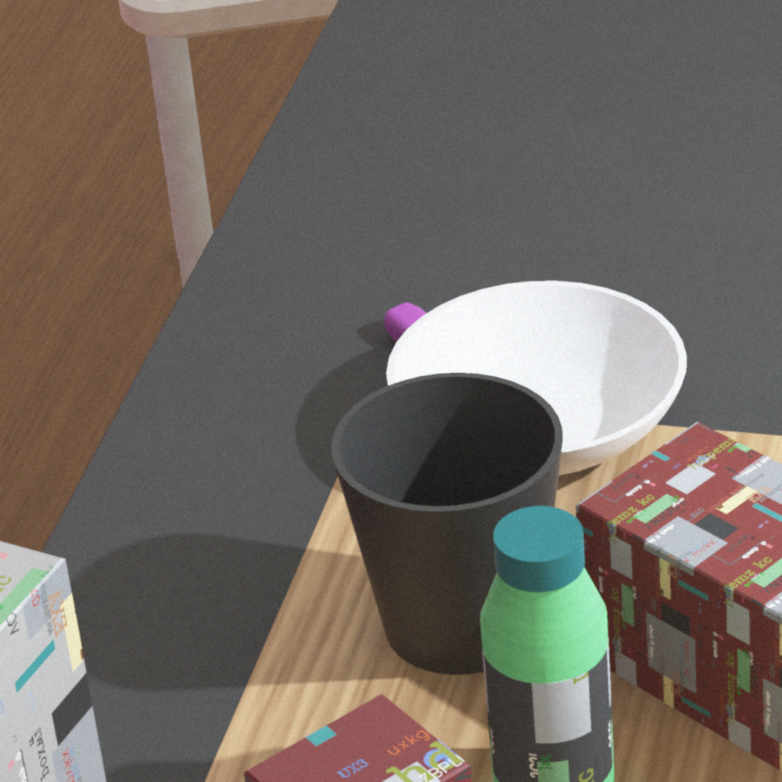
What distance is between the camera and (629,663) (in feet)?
3.571

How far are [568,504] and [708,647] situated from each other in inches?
5.94

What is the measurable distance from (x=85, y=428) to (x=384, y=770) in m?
1.664

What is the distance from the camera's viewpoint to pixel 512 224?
1358 millimetres

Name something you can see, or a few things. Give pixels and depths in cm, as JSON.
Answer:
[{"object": "bottle", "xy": [546, 654], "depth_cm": 98.7}, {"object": "bowl", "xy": [559, 356], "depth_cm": 125.3}]

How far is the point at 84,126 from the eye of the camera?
284.5 centimetres

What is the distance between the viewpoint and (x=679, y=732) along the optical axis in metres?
1.071

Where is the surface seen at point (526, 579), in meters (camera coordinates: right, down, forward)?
(0.045, 0.063, 0.977)

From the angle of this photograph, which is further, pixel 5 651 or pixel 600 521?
pixel 600 521

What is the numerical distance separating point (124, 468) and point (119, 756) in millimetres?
177

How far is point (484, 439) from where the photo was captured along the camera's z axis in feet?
3.676

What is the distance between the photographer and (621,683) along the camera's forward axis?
1096 millimetres

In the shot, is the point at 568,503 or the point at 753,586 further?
the point at 568,503

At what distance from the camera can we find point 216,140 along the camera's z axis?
2803 millimetres

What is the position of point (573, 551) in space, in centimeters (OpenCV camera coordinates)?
(6.0, 5.3, 97.6)

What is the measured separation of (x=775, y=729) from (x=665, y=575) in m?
0.066

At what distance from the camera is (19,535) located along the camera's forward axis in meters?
2.329

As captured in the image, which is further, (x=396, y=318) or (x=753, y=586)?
(x=396, y=318)
